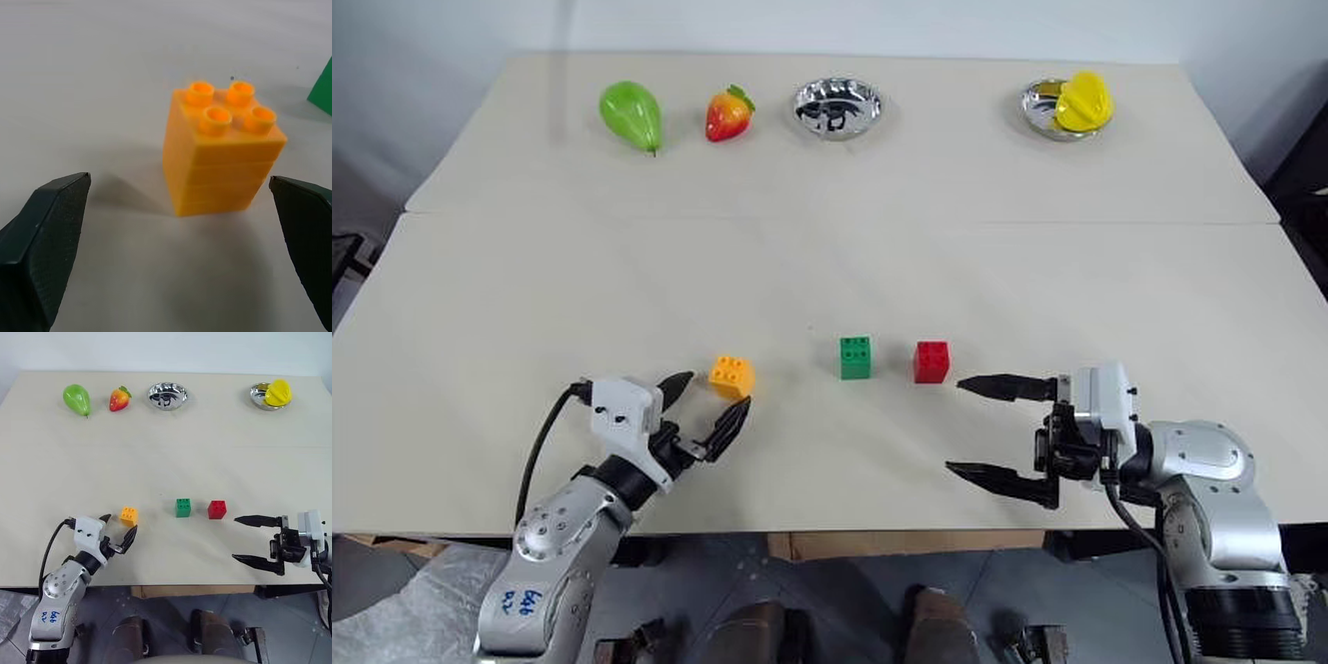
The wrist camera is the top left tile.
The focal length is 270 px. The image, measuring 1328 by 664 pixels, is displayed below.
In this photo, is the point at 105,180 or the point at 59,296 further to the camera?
the point at 105,180

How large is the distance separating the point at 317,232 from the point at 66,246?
6.8 centimetres

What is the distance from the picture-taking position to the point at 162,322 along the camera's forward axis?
0.081m

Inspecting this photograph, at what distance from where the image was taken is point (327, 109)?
0.185 m

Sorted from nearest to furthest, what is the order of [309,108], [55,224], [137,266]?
[55,224], [137,266], [309,108]

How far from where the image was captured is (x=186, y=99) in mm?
102

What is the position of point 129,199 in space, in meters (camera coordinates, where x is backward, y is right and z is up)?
(-0.113, -0.015, -0.014)

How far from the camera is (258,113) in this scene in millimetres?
97

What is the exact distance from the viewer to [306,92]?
0.657 feet

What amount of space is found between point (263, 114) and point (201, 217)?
4.6 cm

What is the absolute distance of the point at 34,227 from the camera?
6.0 cm

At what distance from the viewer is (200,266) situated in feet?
0.316

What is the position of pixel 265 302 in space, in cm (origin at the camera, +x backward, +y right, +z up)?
(-8.8, 3.2, -4.5)

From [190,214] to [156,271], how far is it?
0.090 feet

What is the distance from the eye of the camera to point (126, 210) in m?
0.109

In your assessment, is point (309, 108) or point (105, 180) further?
point (309, 108)

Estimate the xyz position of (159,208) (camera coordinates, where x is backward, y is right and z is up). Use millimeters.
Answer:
(-112, -3, -17)

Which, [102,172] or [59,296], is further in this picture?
[102,172]

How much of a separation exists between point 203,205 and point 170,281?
0.104 feet

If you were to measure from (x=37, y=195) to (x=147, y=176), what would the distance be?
0.058m

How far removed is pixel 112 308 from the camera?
8.2cm

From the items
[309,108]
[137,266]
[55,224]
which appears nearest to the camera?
[55,224]
